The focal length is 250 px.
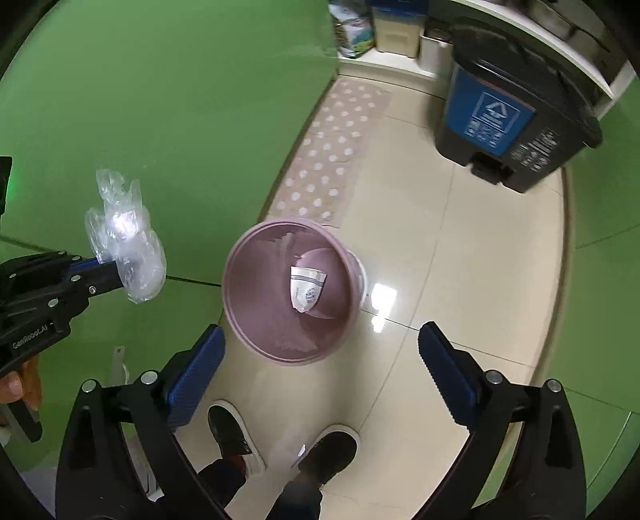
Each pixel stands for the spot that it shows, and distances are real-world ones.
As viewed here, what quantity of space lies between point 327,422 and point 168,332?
454mm

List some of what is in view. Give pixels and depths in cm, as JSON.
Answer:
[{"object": "pink bin", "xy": [256, 340], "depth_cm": 36.0}]

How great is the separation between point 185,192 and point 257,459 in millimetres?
738

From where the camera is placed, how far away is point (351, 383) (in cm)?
56.3

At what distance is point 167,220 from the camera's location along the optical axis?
13.25 inches

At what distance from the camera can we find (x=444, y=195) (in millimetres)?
604

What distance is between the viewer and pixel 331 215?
0.648 meters

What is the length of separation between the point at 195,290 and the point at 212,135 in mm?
308

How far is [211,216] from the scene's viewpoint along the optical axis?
0.446 meters

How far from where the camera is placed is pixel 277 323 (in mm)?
445

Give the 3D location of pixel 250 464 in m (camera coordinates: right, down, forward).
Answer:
(-0.202, 0.596, 0.512)

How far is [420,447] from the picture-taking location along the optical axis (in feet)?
1.612

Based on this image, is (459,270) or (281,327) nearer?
(281,327)

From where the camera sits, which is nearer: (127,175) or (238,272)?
(127,175)

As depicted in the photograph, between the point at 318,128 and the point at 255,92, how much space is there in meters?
0.337

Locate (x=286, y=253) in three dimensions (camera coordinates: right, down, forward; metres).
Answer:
(-0.066, -0.012, 0.483)

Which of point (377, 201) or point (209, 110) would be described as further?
point (377, 201)

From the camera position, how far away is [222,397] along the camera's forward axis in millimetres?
611
